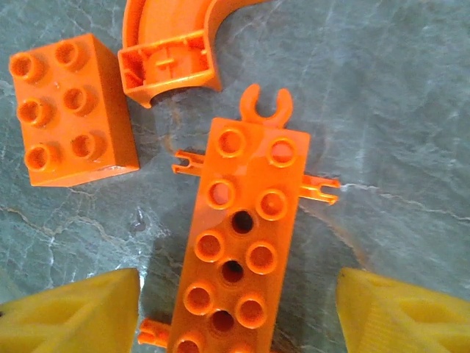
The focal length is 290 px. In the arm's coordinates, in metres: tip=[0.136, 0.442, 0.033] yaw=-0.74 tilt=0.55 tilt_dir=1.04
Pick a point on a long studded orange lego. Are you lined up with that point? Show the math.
Long studded orange lego: pixel (250, 169)
Where the gripper would land: (239, 282)
Offset right in the image ≈ 0.005 m
Offset up in the image ≈ 0.036 m
Image right, in the arm's axes = (cos(yaw), sin(yaw)) = (cos(-0.74), sin(-0.74)) = (0.738, -0.674)
Image up, in the arm's axes = (-sin(yaw), cos(yaw)) = (0.674, 0.738)
Move = offset right · image right + offset up · image up = 0.005 · (0.738, -0.674) + 0.036 · (0.674, 0.738) = (0.028, 0.023) m
New position = tip + move = (0.136, 0.442) + (0.028, 0.023) = (0.164, 0.465) m
Distance to move = √(0.028² + 0.023²) = 0.036 m
Lined up (within 0.02 m)? 0.036 ≥ 0.02, so no
